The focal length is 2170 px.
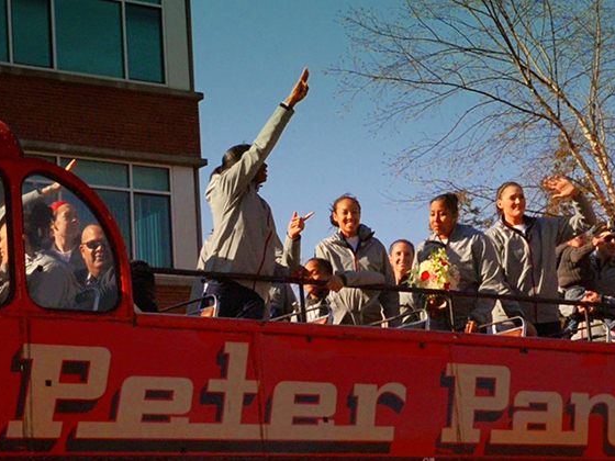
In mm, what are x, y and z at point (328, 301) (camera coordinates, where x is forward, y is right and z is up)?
(15661, 155, -512)

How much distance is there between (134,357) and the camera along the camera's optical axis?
11.7 meters

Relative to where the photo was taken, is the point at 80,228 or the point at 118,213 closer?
the point at 80,228

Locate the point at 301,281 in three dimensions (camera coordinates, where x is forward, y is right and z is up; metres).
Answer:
(13.19, -0.04, -0.31)

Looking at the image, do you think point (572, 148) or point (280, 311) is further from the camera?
point (572, 148)

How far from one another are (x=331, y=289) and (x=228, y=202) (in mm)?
865

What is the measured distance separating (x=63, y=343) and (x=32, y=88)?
2049 cm

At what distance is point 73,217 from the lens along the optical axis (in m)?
11.9

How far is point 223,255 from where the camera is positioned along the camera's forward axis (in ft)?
45.5

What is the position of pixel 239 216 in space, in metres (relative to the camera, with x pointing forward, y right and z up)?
(13.90, -0.43, 0.09)

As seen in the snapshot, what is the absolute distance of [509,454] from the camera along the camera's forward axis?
46.4 feet

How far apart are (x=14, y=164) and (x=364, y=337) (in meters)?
2.74

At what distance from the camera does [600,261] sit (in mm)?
18771

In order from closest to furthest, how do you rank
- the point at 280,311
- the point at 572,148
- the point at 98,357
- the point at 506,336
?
the point at 98,357
the point at 506,336
the point at 280,311
the point at 572,148

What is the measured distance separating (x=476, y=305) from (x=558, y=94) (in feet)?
55.0

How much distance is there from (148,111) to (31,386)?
22.4m

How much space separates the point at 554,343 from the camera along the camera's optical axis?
48.4 feet

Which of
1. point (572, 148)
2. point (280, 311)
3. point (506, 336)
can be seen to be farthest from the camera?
point (572, 148)

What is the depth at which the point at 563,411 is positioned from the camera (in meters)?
14.6

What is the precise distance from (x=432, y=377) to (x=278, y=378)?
4.74 ft

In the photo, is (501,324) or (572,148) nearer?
(501,324)

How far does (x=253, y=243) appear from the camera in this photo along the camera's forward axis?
13916 millimetres

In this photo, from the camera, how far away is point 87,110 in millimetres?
32270
